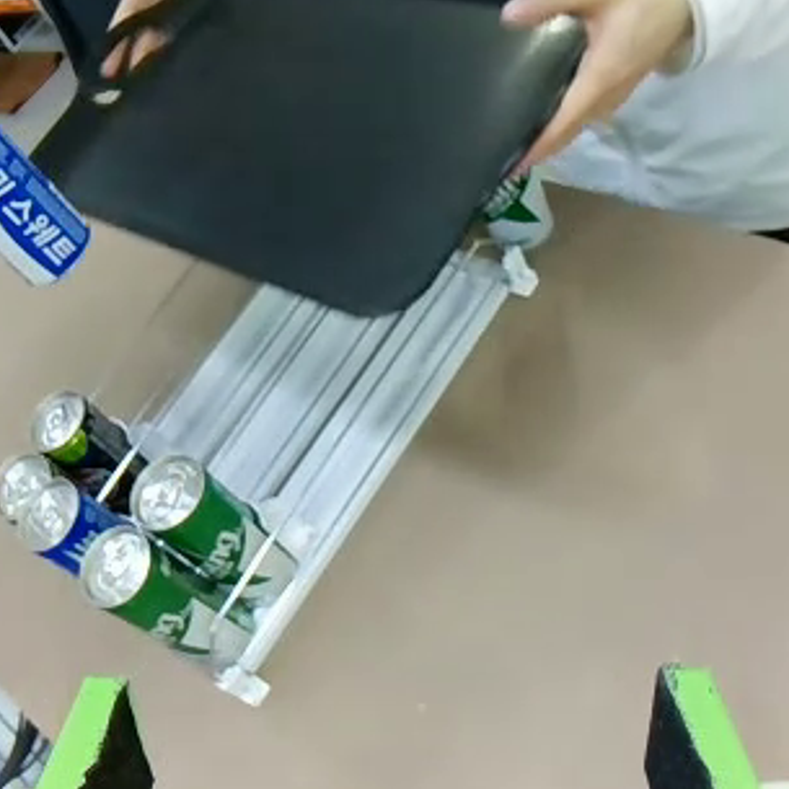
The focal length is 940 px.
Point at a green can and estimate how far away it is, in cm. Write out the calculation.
Pixel: (177, 500)
Endpoints: (186, 561), (239, 500)
Size in the image = √((239 - 186)² + (561 - 500)²) = 81 px
Real size ≈ 5.0 cm
Distance from the camera = focal length × real size / size in the image = 940 × 5.0 / 81 = 58.0 cm
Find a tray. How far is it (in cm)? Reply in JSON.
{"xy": [327, 120], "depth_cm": 57.6}
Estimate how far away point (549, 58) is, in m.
0.50
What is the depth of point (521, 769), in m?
0.53
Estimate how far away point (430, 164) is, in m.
0.52
